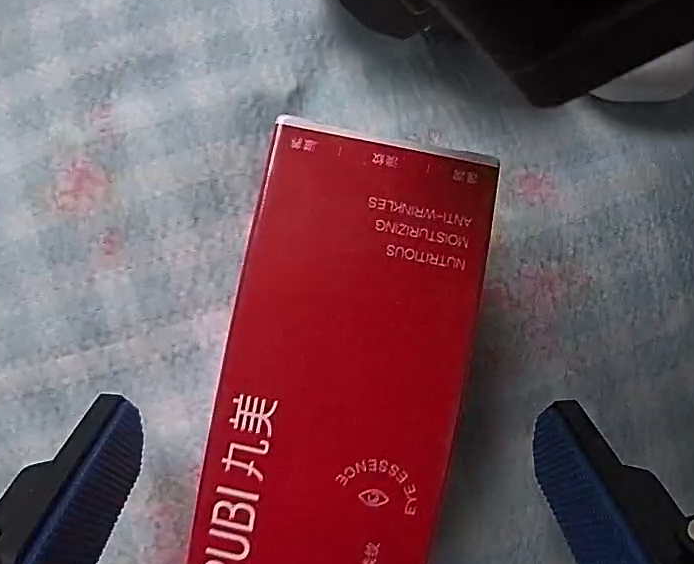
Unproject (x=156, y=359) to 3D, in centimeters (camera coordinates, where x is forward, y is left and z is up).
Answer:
(13.4, 4.3, -1.8)

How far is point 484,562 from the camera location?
0.136m

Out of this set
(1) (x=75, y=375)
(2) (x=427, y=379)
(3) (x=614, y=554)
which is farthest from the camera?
(1) (x=75, y=375)

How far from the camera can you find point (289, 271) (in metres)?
0.101

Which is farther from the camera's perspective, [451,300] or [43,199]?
[43,199]

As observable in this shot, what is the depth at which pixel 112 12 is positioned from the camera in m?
0.138

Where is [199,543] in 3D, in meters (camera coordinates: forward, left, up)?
(0.095, 0.025, -0.044)

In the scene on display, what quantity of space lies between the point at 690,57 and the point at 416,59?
2.99 inches

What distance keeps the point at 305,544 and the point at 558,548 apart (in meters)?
0.077

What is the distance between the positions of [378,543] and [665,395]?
3.60 inches

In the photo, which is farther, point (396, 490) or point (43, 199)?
point (43, 199)

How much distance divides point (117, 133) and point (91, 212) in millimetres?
20

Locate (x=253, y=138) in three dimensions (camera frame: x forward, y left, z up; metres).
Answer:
(0.140, 0.022, 0.034)

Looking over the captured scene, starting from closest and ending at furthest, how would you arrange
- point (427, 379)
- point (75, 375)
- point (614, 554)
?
point (614, 554)
point (427, 379)
point (75, 375)

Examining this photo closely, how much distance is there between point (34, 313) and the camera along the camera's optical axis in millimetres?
131

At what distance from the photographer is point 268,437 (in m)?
0.098

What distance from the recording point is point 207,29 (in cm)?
14.1

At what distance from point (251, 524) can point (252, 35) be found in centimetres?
11.1

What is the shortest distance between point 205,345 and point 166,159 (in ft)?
0.144

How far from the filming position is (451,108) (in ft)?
0.478

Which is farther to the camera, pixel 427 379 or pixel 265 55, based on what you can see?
pixel 265 55

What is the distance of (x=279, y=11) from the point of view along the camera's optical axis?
14.3 centimetres

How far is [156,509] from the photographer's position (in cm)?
13.1
